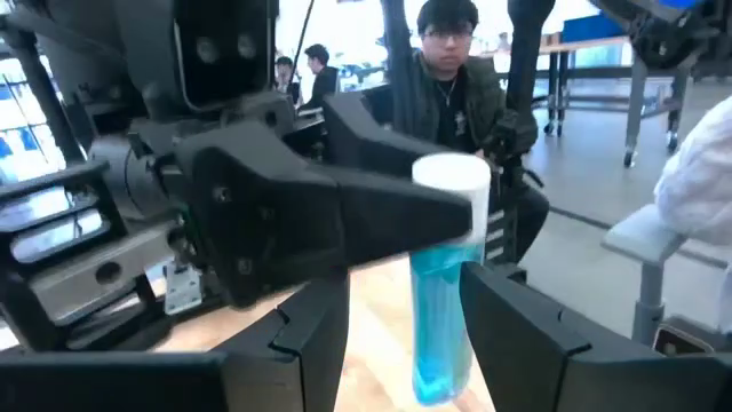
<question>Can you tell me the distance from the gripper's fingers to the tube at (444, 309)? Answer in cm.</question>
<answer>1.9</answer>
